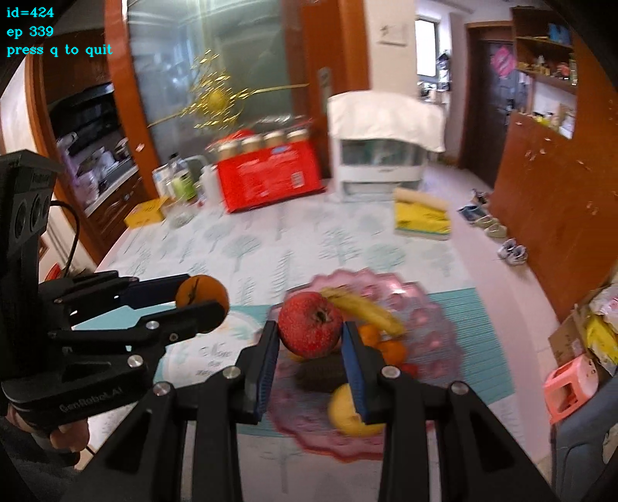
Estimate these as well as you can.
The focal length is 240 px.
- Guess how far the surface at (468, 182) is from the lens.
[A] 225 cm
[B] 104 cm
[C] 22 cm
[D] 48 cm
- A
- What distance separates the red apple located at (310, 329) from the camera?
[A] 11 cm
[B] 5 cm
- A
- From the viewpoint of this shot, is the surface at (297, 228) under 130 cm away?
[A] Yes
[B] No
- A
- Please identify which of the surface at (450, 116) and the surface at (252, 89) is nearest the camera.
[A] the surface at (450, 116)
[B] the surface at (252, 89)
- B
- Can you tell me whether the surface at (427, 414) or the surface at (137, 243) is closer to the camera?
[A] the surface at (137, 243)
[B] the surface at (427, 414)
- B
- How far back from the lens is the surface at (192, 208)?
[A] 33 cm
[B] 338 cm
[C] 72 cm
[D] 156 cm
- C
